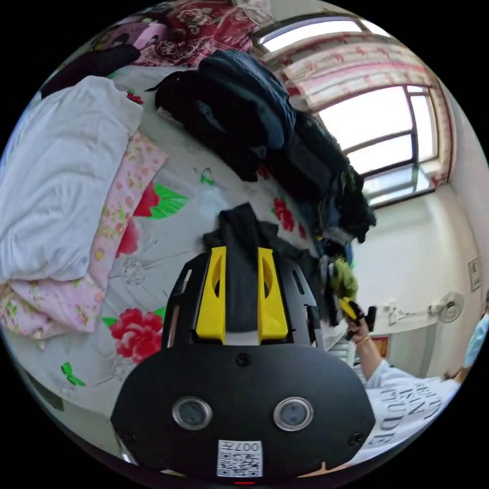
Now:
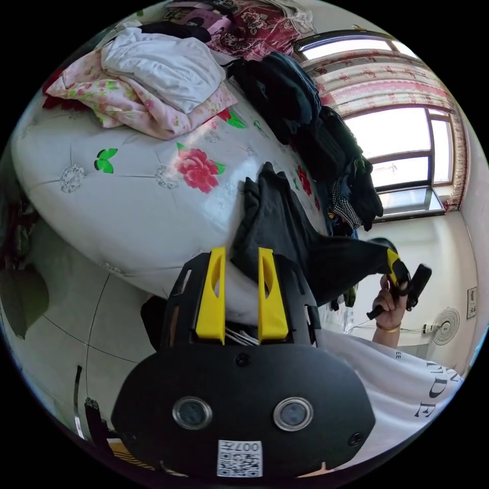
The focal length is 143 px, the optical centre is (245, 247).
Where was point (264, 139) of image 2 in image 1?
[220, 199]
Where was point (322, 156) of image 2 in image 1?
[302, 179]
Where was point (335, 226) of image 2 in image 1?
[325, 247]
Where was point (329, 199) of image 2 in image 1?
[316, 220]
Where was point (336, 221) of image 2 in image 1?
[326, 242]
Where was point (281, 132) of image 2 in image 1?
[246, 167]
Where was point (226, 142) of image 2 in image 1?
[160, 261]
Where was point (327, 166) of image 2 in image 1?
[310, 188]
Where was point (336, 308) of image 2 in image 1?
[335, 325]
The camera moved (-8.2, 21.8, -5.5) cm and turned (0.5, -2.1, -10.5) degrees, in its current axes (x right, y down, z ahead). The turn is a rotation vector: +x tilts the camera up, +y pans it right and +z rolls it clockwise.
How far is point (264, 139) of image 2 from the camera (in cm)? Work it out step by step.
In image 1: (220, 199)
Lens distortion: too large to triangulate
Depth ≈ 36.3 cm
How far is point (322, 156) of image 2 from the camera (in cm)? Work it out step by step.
In image 1: (302, 179)
Lens distortion: too large to triangulate
Depth ≈ 53.1 cm
